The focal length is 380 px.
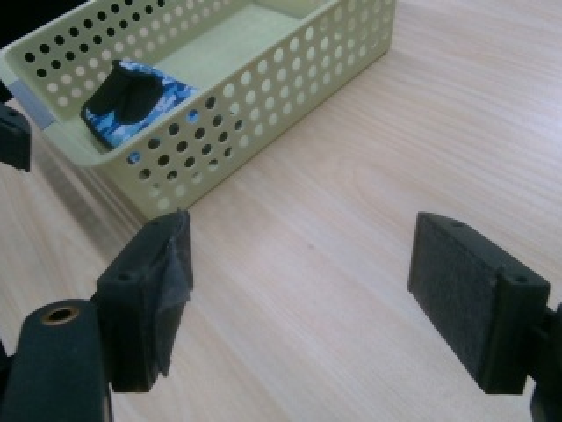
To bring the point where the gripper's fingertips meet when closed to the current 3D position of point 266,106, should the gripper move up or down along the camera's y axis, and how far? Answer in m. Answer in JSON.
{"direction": "up", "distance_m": 0.082}

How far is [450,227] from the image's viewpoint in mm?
90

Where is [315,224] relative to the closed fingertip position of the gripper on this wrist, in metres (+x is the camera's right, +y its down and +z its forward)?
(0.018, 0.002, 0.145)

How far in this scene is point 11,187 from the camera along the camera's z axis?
334 mm

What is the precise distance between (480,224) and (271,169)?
0.145m

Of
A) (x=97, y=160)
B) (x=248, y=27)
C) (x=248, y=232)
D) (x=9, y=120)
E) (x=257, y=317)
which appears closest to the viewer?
(x=9, y=120)

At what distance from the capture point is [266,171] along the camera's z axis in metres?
0.291

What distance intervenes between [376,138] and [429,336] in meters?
0.149

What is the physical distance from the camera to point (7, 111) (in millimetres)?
146

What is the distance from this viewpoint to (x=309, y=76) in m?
0.289

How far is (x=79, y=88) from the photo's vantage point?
36.5 cm

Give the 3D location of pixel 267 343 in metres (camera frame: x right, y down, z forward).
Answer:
(-0.008, 0.076, 0.217)

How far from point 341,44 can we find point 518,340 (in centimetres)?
26.8

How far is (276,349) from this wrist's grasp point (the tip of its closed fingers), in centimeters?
12.5

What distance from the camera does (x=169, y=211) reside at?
0.268 metres

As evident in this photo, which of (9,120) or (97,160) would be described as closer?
(9,120)

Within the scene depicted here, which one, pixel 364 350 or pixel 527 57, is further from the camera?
pixel 527 57

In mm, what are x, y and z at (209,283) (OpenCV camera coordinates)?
(-46, 47, 246)

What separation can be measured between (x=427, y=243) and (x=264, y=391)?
5.79 inches

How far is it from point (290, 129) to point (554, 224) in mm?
189

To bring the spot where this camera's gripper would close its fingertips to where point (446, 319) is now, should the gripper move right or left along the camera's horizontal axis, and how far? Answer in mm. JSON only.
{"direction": "right", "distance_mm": 33}

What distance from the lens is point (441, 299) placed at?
3.53 inches

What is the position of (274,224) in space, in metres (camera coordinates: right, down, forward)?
(-0.005, 0.009, 0.263)

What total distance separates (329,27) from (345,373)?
0.227m

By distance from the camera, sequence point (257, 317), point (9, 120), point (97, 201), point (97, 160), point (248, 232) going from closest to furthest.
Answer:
point (9, 120)
point (97, 160)
point (257, 317)
point (248, 232)
point (97, 201)

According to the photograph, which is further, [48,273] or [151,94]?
[151,94]

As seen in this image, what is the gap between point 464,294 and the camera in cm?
8.1
